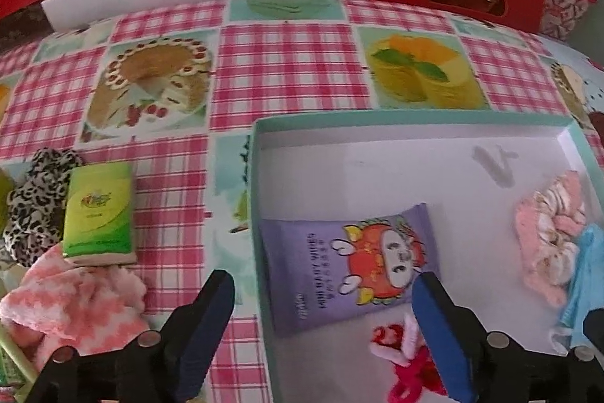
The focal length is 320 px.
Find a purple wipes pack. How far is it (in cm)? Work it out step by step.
Location: (349, 266)
Edge pixels: (347, 220), (357, 316)
Size in pixels = sqrt((357 - 347)**2 + (316 - 220)**2) = 97 px
Actual size ~ 5.3 cm
Distance from the camera = focal length * actual size / size in pixels = 320 * 5.3 / 97 = 17.5 cm
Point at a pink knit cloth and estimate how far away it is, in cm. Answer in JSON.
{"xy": [75, 305], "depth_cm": 12.7}
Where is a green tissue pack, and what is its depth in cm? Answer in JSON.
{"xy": [101, 211], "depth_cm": 15.9}
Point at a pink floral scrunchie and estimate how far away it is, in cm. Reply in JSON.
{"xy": [550, 240], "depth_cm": 17.9}
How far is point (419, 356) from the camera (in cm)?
14.5
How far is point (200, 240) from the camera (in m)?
0.185
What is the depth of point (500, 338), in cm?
6.9
